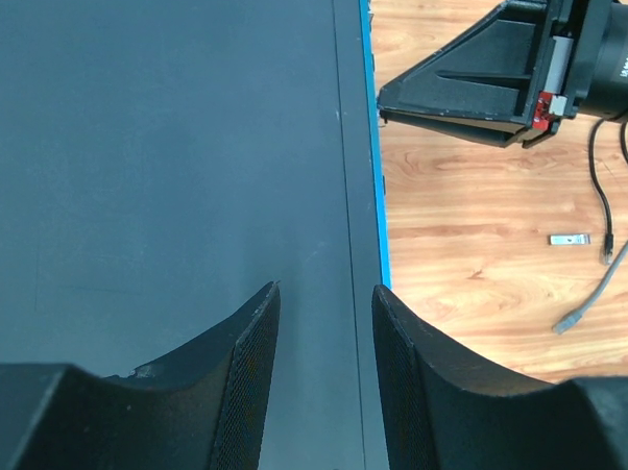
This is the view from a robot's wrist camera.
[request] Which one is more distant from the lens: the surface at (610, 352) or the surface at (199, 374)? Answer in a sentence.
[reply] Of the pair the surface at (610, 352) and the surface at (199, 374), the one farther out is the surface at (610, 352).
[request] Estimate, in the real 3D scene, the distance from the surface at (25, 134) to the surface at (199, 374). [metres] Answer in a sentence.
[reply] The segment joining the surface at (25, 134) and the surface at (199, 374) has a length of 0.194 metres.
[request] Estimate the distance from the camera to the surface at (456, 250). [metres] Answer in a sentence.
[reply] Measured from the camera, the surface at (456, 250) is 0.547 metres away.
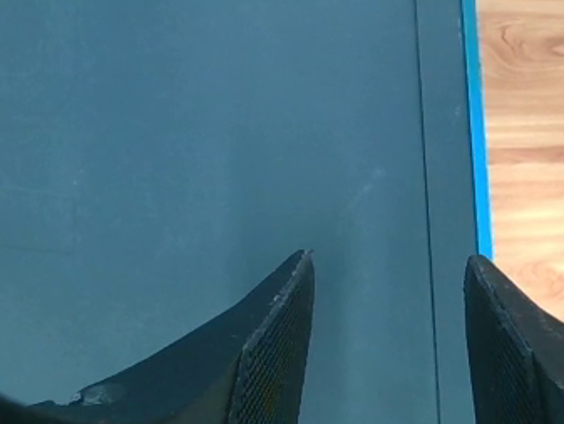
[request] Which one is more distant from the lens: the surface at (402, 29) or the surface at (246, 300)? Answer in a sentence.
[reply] Of the pair the surface at (402, 29) and the surface at (246, 300), the one farther out is the surface at (402, 29).
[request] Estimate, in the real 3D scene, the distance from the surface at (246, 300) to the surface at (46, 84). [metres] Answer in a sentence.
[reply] The segment joining the surface at (246, 300) and the surface at (46, 84) has a length of 0.117 metres.
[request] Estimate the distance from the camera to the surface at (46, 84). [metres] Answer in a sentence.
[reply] Measured from the camera, the surface at (46, 84) is 0.201 metres away.
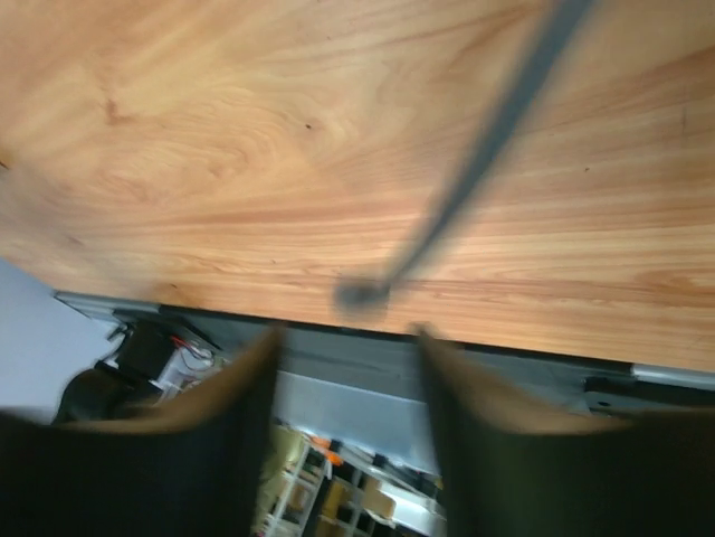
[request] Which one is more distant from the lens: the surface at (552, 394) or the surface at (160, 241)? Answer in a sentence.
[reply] Of the pair the surface at (552, 394) and the surface at (160, 241), the one farther out is the surface at (160, 241).
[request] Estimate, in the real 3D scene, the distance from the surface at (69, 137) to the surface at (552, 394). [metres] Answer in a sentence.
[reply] The segment joining the surface at (69, 137) and the surface at (552, 394) has a length of 0.271 metres.
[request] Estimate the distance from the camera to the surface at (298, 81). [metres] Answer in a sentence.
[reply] Measured from the camera, the surface at (298, 81) is 0.146 metres away.
